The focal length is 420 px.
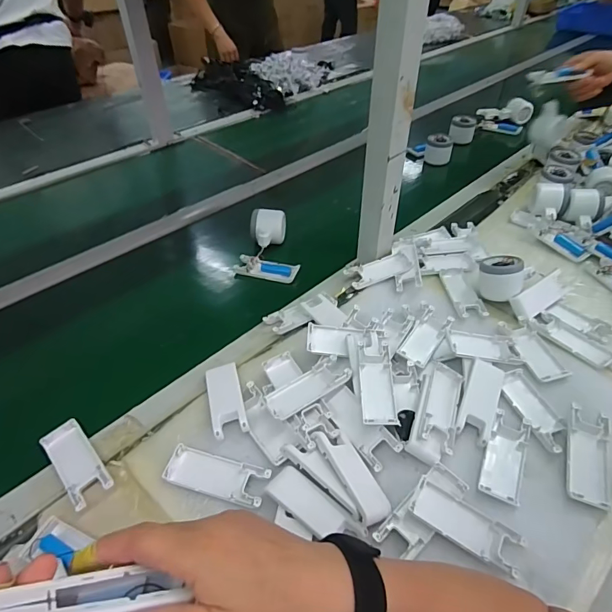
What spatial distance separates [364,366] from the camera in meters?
0.498

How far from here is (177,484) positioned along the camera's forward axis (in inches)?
16.89

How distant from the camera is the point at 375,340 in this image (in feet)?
1.716

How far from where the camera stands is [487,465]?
444 millimetres

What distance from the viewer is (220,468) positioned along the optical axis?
44.1 centimetres

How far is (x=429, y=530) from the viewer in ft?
1.299

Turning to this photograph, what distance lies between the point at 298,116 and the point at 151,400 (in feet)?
2.997

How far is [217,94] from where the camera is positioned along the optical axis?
4.074 feet

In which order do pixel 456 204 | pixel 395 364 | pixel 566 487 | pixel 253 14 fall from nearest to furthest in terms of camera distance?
pixel 566 487
pixel 395 364
pixel 456 204
pixel 253 14

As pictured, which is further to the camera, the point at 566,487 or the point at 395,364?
the point at 395,364

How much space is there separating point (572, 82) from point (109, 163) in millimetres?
984

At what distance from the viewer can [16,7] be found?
3.768 feet

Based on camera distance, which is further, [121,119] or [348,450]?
[121,119]

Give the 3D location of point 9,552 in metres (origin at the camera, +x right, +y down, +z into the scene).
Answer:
(-0.271, 0.225, 0.383)

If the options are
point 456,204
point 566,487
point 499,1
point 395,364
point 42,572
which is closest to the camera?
point 42,572

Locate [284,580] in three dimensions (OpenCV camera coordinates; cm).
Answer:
(-1.2, 15.0, 22.8)

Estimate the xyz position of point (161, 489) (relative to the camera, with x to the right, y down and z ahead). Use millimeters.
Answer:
(-148, 188, 428)

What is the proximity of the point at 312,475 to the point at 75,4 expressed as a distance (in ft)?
5.770

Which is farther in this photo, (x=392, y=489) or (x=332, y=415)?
(x=332, y=415)

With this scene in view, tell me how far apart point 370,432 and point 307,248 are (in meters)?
0.384

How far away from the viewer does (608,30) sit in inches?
62.45

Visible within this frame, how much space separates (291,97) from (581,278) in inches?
37.68

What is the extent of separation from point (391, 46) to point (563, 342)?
42.4 centimetres
